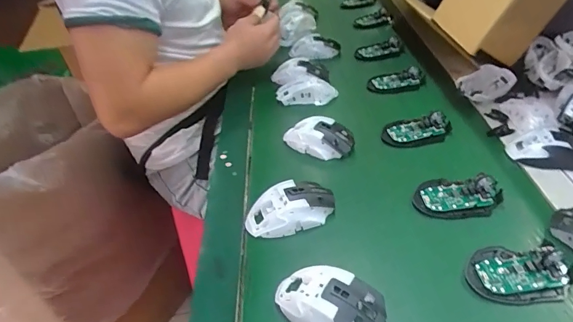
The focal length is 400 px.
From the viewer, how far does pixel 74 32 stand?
1.871 ft

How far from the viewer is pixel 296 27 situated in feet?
3.191

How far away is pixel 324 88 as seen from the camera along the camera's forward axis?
29.62 inches

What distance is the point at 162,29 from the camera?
693mm

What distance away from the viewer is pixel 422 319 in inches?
15.85

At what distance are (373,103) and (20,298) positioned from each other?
82.9 cm

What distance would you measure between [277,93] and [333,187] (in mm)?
267

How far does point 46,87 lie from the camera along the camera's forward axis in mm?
1123

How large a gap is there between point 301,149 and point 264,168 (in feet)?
0.261

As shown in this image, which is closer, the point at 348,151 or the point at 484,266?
the point at 484,266

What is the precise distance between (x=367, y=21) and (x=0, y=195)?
2.911 ft

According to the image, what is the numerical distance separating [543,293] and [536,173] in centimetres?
21.5

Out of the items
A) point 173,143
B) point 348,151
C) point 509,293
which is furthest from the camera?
point 173,143

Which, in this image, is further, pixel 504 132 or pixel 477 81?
pixel 477 81

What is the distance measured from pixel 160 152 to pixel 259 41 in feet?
0.970

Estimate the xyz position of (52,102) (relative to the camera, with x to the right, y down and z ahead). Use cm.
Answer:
(-60.8, -15.0, 113.2)

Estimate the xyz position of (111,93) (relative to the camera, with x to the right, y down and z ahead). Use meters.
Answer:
(-0.248, -0.095, 0.612)

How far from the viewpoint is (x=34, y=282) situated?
0.861 meters

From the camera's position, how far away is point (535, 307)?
0.371 m

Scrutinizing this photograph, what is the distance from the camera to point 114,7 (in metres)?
0.602

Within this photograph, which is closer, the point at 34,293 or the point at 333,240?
the point at 333,240

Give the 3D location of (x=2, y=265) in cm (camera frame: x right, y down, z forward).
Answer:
(-54.1, 20.4, 82.3)

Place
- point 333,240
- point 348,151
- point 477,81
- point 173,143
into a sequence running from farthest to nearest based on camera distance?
point 173,143 → point 477,81 → point 348,151 → point 333,240
